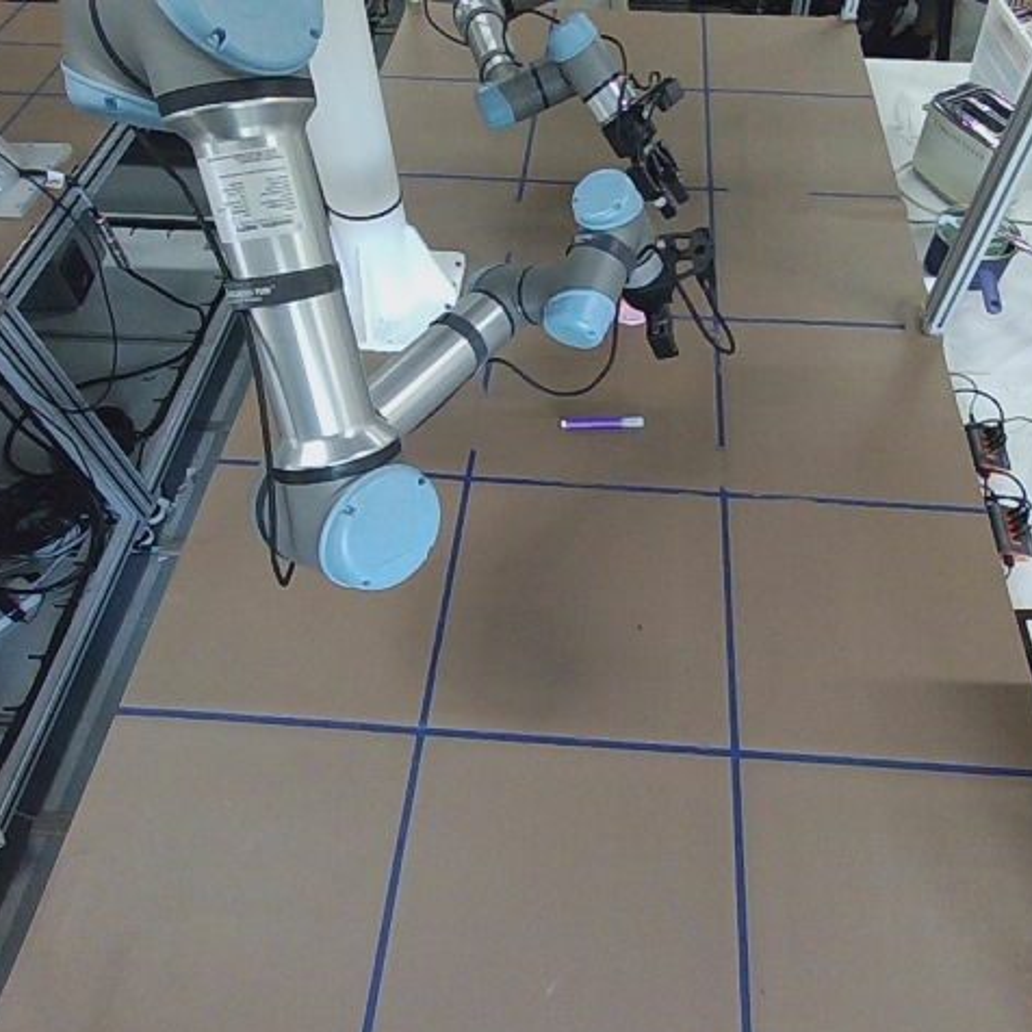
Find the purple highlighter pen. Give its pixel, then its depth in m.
(616, 423), 1.314 m
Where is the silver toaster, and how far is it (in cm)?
(961, 129), 174.6 cm
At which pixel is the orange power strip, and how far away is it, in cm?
(989, 445), 137.5 cm
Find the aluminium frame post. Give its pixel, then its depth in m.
(1026, 148), 1.133 m
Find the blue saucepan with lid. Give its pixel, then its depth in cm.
(1004, 241), 162.9 cm
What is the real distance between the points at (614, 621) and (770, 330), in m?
0.657
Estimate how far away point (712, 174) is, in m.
1.729
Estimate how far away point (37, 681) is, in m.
1.829
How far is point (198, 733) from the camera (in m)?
1.024
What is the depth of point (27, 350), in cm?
166.0
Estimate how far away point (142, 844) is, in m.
0.946
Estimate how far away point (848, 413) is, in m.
1.344
